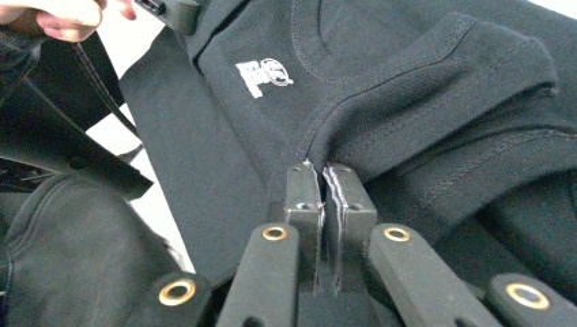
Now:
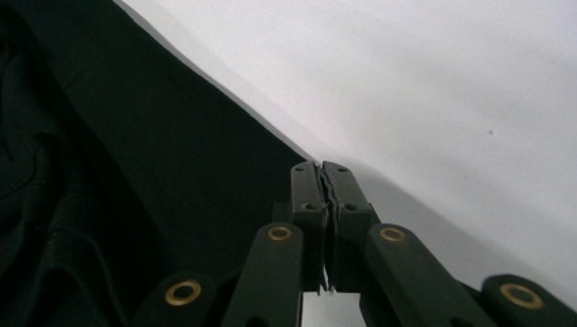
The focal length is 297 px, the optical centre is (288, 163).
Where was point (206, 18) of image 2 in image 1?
out of view
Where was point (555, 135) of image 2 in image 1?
out of view
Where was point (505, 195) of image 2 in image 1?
out of view
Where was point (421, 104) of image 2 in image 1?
out of view
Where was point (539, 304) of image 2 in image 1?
on the gripper
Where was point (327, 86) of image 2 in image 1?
out of view
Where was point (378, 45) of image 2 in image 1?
out of view
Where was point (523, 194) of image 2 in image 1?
out of view
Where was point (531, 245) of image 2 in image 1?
out of view
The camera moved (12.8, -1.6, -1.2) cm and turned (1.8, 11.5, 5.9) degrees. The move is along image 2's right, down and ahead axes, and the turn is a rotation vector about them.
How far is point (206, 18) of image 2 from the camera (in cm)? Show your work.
Match in image 1: out of view, so can't triangulate
Depth by eye ≈ 17.2 cm
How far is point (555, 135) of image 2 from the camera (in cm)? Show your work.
Match in image 1: out of view, so can't triangulate
Depth by eye ≈ 9.8 cm
